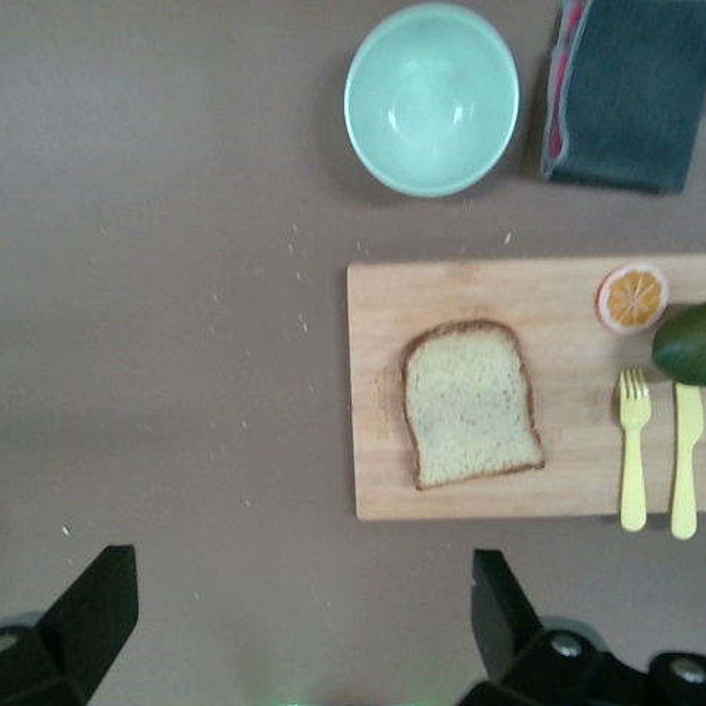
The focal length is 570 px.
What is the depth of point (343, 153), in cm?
44.8
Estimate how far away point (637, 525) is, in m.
0.518
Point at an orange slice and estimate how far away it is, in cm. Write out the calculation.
Pixel: (633, 293)
Endpoints: (605, 325), (660, 270)
Apparent span = √((660 - 605)² + (325 - 270)²) = 78 px
True span ≈ 6.0 cm
Depth = focal length × true span / apparent span = 570 × 6.0 / 78 = 43.8 cm
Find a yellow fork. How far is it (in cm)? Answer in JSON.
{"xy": [633, 389], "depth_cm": 47.8}
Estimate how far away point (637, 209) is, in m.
0.453
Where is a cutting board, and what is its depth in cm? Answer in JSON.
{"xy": [544, 297], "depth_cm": 46.4}
